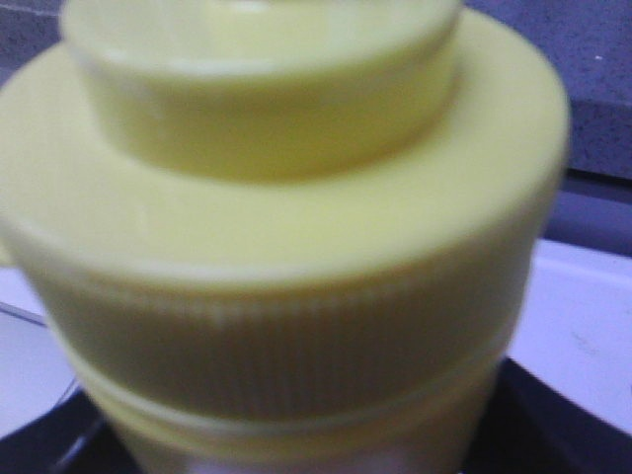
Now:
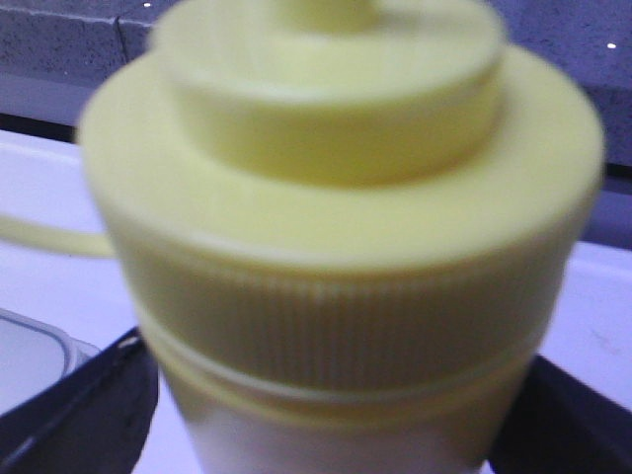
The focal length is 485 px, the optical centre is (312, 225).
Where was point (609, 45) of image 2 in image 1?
[596, 58]
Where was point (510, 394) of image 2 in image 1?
[476, 404]
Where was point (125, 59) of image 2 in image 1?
hidden
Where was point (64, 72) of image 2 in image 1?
hidden
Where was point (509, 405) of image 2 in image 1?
[475, 413]
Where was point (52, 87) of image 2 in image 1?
hidden
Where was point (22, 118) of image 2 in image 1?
hidden
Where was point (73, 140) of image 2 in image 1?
hidden
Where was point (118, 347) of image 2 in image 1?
on the gripper
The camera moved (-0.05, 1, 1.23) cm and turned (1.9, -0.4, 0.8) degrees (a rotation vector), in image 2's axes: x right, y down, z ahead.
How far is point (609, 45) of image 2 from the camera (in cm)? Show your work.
Match in image 1: (596, 58)
Lens distortion: small
Corrected for the turn = (596, 58) rotated by (-1.9, 0.4, -0.8) degrees = (595, 71)
Shift in y = 71 - 45 = 26 px
Pixels from centre = 71 - 225 = -154 px
Depth = (focal length * move down - pixels from centre * move ahead) / shift = (485 * 1 - (-154) * 1.23) / 26 = (485 - (-189.42)) / 26 = 674.42 / 26 = 25.9 cm
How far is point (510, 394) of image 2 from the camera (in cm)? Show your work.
Match in image 1: (476, 404)
Lens distortion: small
Corrected for the turn = (476, 404) rotated by (-1.9, 0.4, -0.8) degrees = (485, 421)
Shift in y = 421 - 394 = 27 px
Pixels from centre = 421 - 225 = 196 px
Depth = (focal length * move down - pixels from centre * move ahead) / shift = (485 * 1 - 196 * 1.23) / 27 = (485 - 241.08) / 27 = 243.92 / 27 = 9.0 cm
